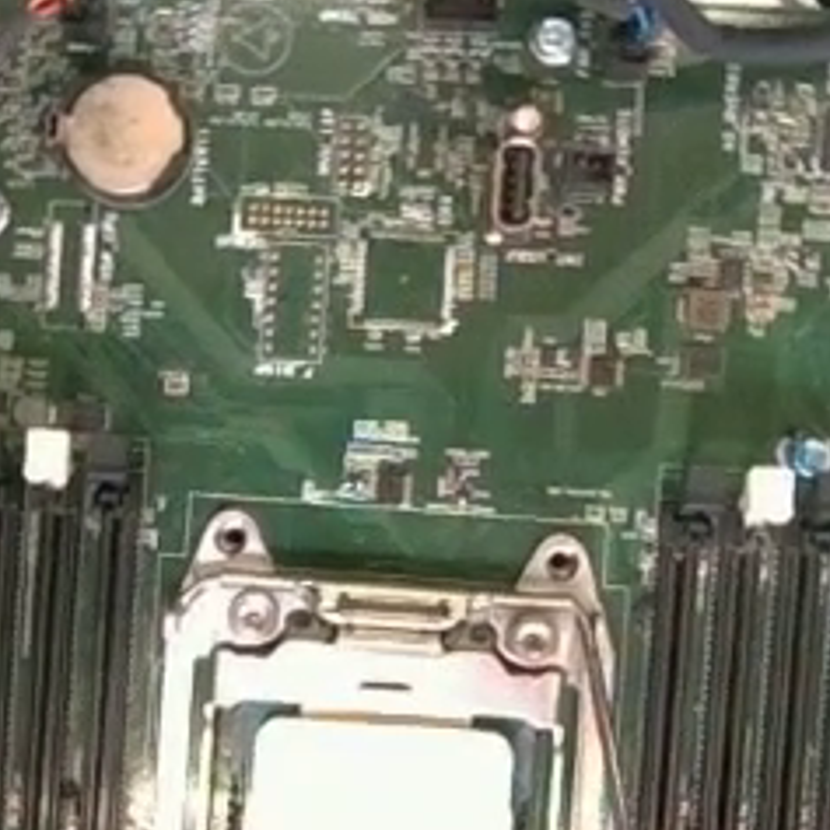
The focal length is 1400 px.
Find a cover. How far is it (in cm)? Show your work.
Position in the image: (372, 618)
Endpoints: (151, 803), (620, 792)
Span in the image = sqrt((620 - 151)^2 + (803 - 792)^2) = 469 px
Physical span ≈ 7.9 cm
Depth = focal length * physical span / span in the image = 1400 * 7.9 / 469 = 23.6 cm
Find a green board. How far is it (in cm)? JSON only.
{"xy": [383, 281], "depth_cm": 23.6}
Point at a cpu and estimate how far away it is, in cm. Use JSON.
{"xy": [379, 821], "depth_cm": 22.9}
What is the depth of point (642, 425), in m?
0.235
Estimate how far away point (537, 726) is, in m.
0.231
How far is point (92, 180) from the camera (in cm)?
23.1
